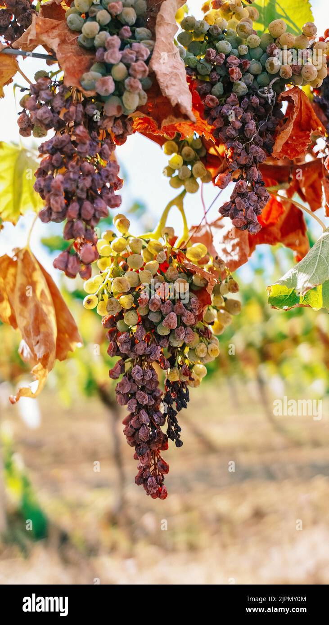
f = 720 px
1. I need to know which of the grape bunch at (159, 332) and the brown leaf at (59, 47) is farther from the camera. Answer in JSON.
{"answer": "grape bunch"}
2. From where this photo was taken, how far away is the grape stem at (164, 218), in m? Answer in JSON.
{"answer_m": 0.656}
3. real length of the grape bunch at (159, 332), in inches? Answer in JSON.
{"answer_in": 8.8}
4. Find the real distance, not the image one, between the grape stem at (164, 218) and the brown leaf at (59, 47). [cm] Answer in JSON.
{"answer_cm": 20.3}
